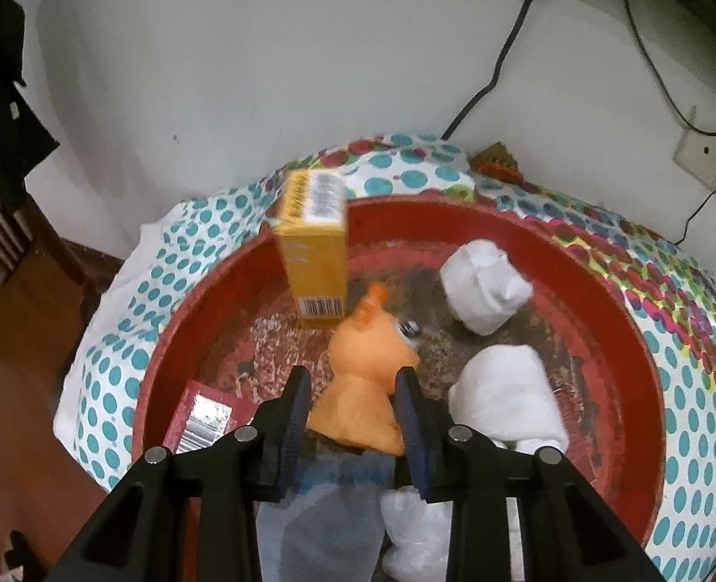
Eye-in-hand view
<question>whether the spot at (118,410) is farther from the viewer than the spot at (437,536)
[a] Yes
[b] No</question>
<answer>[a] Yes</answer>
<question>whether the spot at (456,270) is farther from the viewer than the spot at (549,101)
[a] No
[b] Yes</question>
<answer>[a] No</answer>
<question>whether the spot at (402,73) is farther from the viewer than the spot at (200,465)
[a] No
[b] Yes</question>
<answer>[b] Yes</answer>
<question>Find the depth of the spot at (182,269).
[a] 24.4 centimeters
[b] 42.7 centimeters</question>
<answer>[b] 42.7 centimeters</answer>
